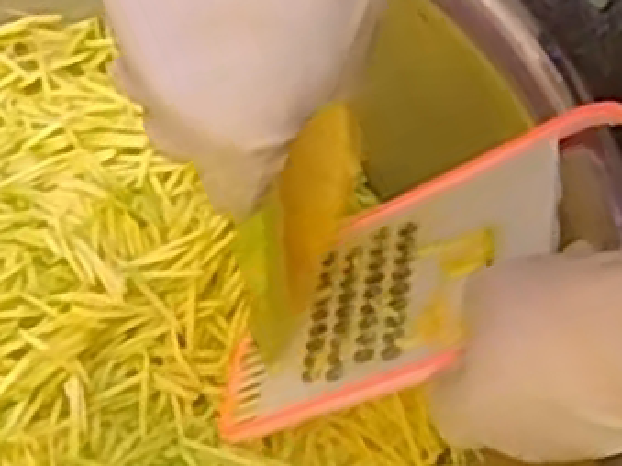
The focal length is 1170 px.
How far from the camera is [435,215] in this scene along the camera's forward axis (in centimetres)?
53.0

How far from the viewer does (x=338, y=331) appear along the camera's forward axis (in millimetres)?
548

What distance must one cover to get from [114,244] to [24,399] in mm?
87

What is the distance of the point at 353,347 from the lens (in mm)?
531

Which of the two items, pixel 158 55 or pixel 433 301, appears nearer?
pixel 158 55

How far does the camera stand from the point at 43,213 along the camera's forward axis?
613mm

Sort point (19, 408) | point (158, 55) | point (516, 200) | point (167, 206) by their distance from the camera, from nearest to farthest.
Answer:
point (158, 55), point (516, 200), point (19, 408), point (167, 206)

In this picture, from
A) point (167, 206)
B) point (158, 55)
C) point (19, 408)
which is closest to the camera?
point (158, 55)

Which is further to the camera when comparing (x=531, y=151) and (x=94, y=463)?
(x=94, y=463)

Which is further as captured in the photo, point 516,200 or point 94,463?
point 94,463

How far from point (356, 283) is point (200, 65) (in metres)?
0.225

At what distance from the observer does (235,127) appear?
35.4 cm

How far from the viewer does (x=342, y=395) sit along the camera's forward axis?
525mm

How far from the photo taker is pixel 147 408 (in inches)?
23.57

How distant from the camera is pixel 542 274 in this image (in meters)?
0.396

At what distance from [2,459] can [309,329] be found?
0.153 m

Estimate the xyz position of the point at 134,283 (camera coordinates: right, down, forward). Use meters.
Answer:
(-0.088, 0.025, 0.589)

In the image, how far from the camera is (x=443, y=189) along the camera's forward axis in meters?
0.532

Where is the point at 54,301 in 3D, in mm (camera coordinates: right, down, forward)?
(-126, 34, 579)

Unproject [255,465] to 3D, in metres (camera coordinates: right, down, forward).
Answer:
(-0.027, 0.116, 0.589)

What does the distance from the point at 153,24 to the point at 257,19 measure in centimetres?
3.9

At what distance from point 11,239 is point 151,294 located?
7.6cm

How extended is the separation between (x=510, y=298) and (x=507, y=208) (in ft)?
0.324
